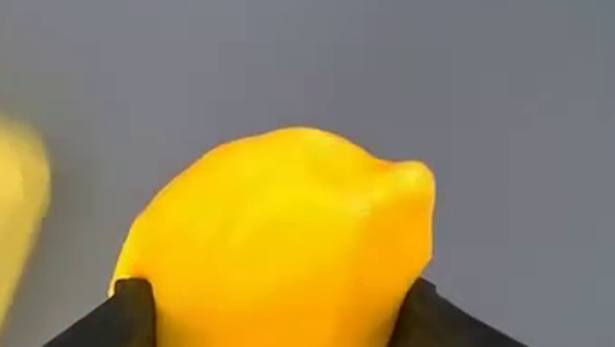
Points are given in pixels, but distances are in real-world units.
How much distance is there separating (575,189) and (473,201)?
0.110 feet

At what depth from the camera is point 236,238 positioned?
9.2 centimetres

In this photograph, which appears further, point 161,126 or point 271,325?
point 161,126

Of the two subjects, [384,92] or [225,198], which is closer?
[225,198]

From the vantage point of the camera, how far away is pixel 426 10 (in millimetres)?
206

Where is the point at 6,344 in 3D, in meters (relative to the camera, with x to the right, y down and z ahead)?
(-0.124, 0.070, 0.225)

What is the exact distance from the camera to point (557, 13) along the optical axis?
0.677ft

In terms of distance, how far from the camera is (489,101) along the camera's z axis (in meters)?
0.21

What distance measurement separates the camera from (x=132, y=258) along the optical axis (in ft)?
0.33

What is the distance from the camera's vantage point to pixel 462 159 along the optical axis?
21.4 centimetres

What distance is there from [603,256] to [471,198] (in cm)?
4.9

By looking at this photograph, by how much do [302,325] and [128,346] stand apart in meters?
0.03

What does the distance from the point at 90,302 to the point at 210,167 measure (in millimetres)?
149

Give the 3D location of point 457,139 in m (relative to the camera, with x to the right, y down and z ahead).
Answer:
(0.050, -0.011, 0.213)

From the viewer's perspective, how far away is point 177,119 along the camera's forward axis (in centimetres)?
21.2

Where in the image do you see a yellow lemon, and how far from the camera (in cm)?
(271,273), 9.2 cm

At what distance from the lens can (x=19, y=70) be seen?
0.21 meters
